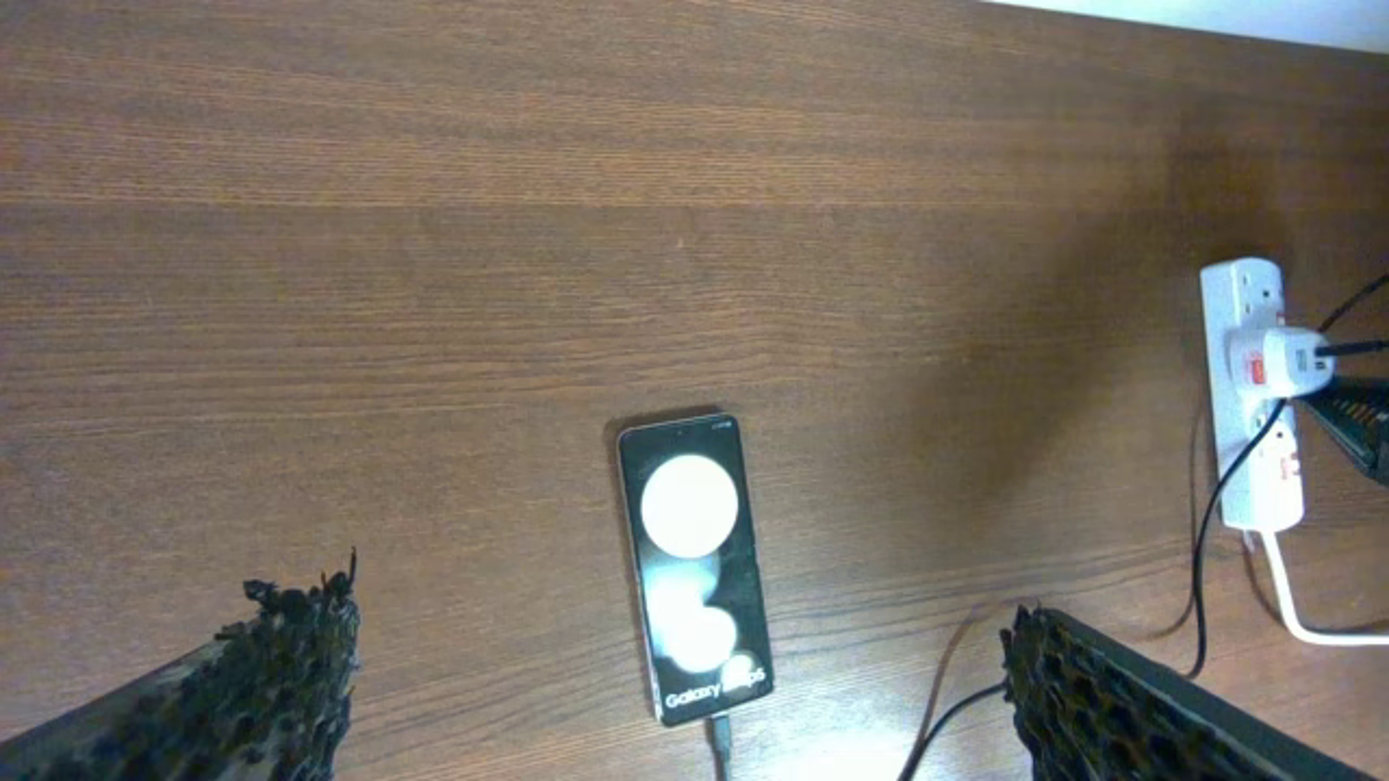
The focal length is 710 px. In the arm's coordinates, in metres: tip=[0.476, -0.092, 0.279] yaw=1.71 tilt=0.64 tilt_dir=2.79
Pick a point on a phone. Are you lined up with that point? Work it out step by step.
Phone: at (682, 454)
Where the gripper would land if it went straight down: (509, 504)
Offset right in the image ≈ 0.092 m
Offset up in the image ≈ 0.027 m
Image right, in the arm's axes = (cos(yaw), sin(yaw)) = (cos(1.71), sin(1.71)) = (-0.139, 0.990)
Image up, in the arm's axes = (-sin(yaw), cos(yaw)) = (-0.990, -0.139)
Move = offset right * image right + offset up * image up = 0.092 * (-0.139, 0.990) + 0.027 * (-0.990, -0.139) = (-0.040, 0.087) m
Target = tip + move = (0.476, -0.092) + (-0.040, 0.087) = (0.436, -0.005) m
Length of the move = sqrt((-0.040)^2 + 0.087^2) = 0.096 m
Lined up (within 0.02 m)? 0.096 >= 0.02, so no
